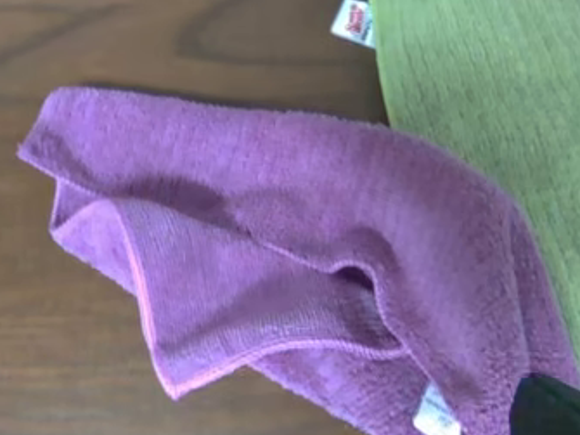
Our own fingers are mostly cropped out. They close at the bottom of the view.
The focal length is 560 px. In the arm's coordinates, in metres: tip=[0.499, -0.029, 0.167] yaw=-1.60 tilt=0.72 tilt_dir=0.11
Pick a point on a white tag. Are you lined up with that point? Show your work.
White tag: at (435, 420)
Where the gripper would land, going straight down: (274, 395)
Gap right in the image ≈ 0.062 m
Gap up in the image ≈ -0.007 m
Image right, in the arm's axes = (cos(yaw), sin(yaw)) = (cos(-1.60), sin(-1.60)) = (-0.029, -1.000)
Image up, in the arm's axes = (-sin(yaw), cos(yaw)) = (1.000, -0.029)
Move = gap right × image right + gap up × image up = 0.062 × (-0.029, -1.000) + (-0.007) × (1.000, -0.029) = (-0.009, -0.062) m
Target = tip + move = (0.499, -0.029) + (-0.009, -0.062) = (0.490, -0.091) m
Distance to move = √((-0.009)² + (-0.062)²) = 0.063 m
Lined up (within 0.02 m)? 0.063 ≥ 0.02, so no
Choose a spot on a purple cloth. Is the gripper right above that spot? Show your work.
Purple cloth: at (321, 253)
Where the gripper would land, going straight down: (274, 395)
Gap right in the image ≈ 0.023 m
Gap up in the image ≈ 0.063 m
Image right, in the arm's axes = (cos(yaw), sin(yaw)) = (cos(-1.60), sin(-1.60)) = (-0.029, -1.000)
Image up, in the arm's axes = (-sin(yaw), cos(yaw)) = (1.000, -0.029)
Move = gap right × image right + gap up × image up = 0.023 × (-0.029, -1.000) + 0.063 × (1.000, -0.029) = (0.062, -0.025) m
Target = tip + move = (0.499, -0.029) + (0.062, -0.025) = (0.561, -0.054) m
Distance to move = √(0.062² + (-0.025)²) = 0.067 m
Lined up (within 0.02 m)? 0.067 ≥ 0.02, so no
